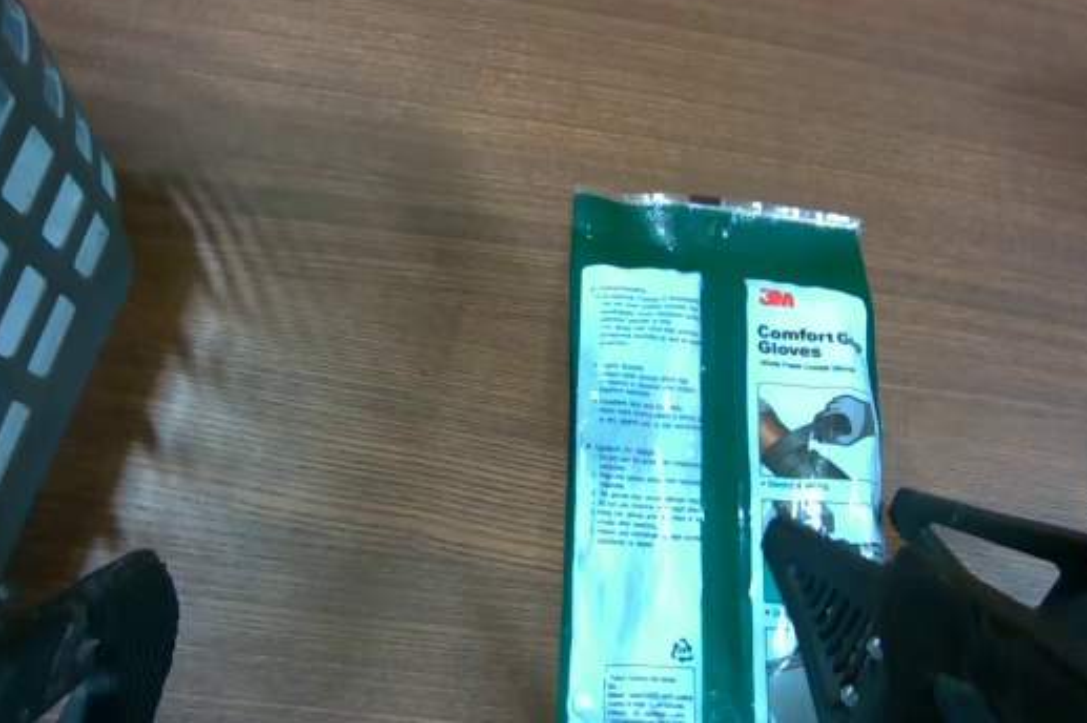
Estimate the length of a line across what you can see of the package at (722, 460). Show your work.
Actual size ≈ 12.3 cm
Opposite edges: (573, 456), (879, 465)
Size in the image = √((879 − 573)² + (465 − 456)²) = 306 px
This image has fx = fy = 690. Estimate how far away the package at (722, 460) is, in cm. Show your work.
Distance from the camera = focal length × actual size / size in the image = 690 × 12.3 / 306 = 27.7 cm
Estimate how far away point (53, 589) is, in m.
0.242
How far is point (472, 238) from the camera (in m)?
0.305
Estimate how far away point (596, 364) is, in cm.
27.8
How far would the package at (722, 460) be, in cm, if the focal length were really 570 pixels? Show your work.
Distance from the camera = focal length × actual size / size in the image = 570 × 12.3 / 306 = 22.9 cm
